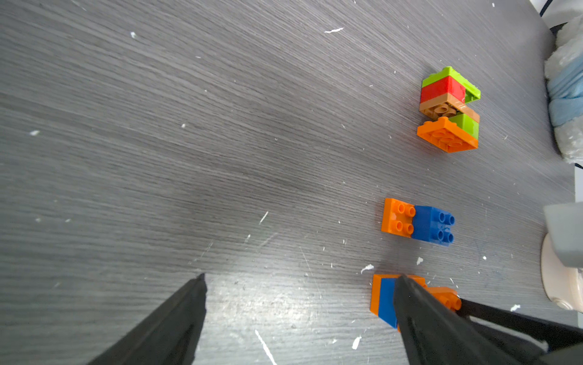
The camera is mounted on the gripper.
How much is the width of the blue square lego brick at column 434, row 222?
0.037 m
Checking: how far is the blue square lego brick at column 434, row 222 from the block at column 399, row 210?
0.033 m
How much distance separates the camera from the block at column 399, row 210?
0.199 m
